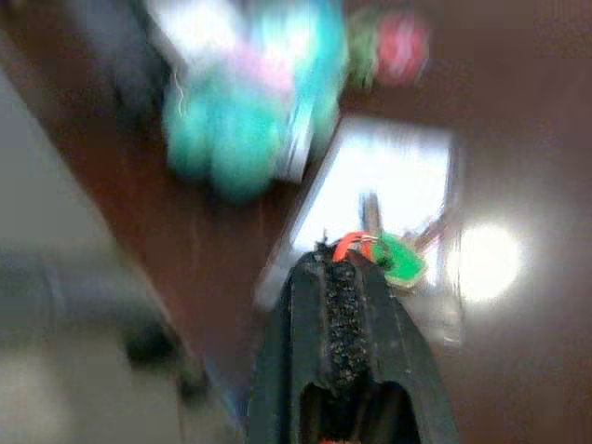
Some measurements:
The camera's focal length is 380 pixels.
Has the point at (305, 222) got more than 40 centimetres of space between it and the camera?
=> No.
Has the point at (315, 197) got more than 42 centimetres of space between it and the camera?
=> No.
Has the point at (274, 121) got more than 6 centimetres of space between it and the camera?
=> Yes.
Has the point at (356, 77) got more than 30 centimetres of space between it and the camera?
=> No.
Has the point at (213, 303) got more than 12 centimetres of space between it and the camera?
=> Yes.
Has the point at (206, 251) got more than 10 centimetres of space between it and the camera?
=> Yes.
